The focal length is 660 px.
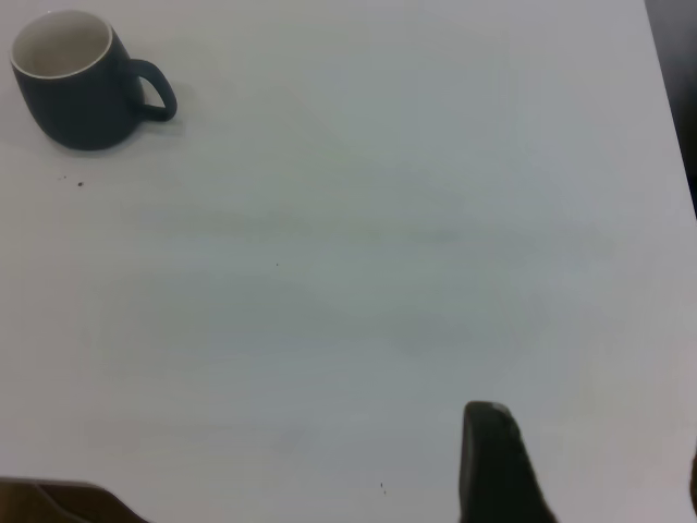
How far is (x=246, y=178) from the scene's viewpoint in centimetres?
57.4

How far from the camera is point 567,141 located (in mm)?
589

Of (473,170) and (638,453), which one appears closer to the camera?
(638,453)

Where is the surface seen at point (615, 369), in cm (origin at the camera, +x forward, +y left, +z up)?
(49.1, -20.1, -7.6)

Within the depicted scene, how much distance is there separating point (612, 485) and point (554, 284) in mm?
152

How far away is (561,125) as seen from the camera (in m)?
0.597

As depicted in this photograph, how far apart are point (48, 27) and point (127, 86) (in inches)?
3.00

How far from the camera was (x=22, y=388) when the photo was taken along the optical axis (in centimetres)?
48.7

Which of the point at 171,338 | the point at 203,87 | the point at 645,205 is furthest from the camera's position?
the point at 203,87

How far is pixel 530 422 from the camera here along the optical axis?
0.474 metres

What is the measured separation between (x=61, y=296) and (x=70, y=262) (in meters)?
0.031

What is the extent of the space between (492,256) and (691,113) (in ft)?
2.067

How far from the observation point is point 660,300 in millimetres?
517

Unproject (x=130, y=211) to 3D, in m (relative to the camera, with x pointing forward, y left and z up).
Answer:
(0.558, 0.178, 0.046)

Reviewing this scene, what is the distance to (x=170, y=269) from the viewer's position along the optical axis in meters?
0.533

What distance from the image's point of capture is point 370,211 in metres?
0.557

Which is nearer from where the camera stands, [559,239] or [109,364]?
[109,364]
